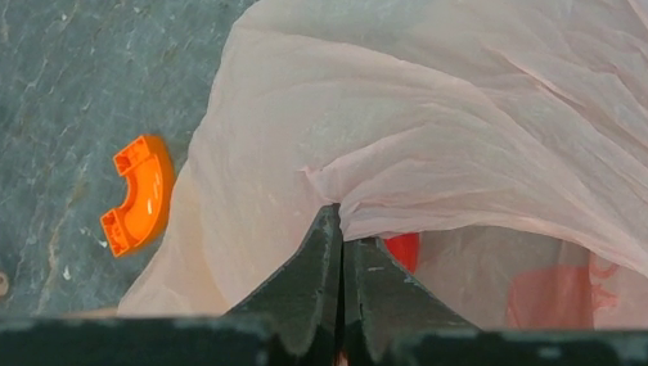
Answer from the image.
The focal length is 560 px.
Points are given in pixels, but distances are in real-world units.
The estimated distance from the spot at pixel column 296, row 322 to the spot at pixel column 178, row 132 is 342 mm.
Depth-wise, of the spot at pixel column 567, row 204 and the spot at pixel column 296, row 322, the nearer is the spot at pixel column 296, row 322.
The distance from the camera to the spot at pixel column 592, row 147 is 154 mm.
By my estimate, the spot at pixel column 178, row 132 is 400 mm from the camera.
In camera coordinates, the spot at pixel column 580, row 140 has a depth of 155 mm.
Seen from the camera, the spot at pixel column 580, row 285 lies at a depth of 278 mm.
